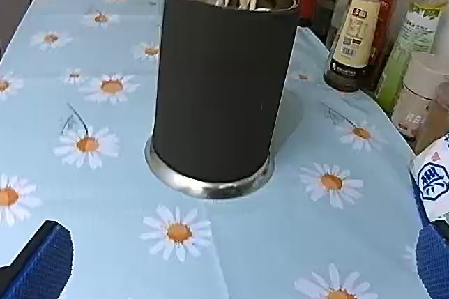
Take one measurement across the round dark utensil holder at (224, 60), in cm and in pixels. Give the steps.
Physical span ≈ 9.7 cm
Edge pixels: (158, 79), (281, 94)
Span in pixels = √((281 − 158)² + (94 − 79)²) = 124 px
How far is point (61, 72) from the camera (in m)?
0.49
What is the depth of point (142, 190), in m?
0.35
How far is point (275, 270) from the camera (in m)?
0.30
